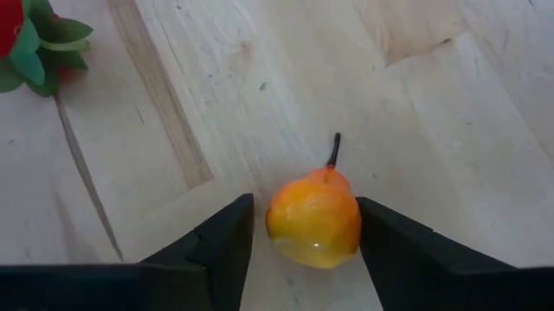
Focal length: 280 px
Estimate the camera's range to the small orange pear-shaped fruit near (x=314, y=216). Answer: 85 mm.
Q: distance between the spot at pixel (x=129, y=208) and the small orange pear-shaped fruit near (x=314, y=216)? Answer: 73 mm.
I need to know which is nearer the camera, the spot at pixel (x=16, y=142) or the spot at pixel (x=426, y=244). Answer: The spot at pixel (x=426, y=244).
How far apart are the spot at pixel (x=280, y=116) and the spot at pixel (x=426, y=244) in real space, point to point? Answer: 71 mm.
